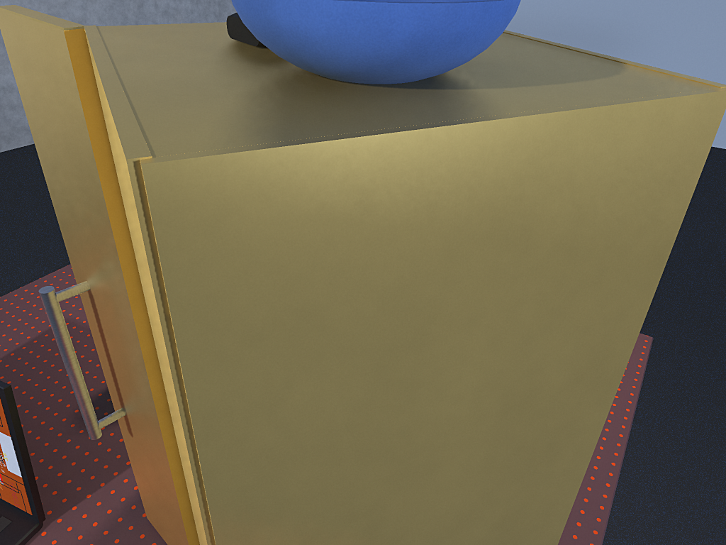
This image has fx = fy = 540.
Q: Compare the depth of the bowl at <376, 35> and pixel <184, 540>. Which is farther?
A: pixel <184, 540>
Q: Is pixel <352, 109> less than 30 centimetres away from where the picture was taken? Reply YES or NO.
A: YES
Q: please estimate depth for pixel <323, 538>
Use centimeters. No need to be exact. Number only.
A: 25
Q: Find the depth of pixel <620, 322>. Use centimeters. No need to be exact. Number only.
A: 27
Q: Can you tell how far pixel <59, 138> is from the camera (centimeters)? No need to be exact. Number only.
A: 36
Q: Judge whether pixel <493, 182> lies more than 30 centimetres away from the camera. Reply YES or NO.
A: NO
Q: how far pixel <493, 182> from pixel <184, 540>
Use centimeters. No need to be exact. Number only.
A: 53
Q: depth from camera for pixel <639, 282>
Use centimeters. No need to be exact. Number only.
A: 26
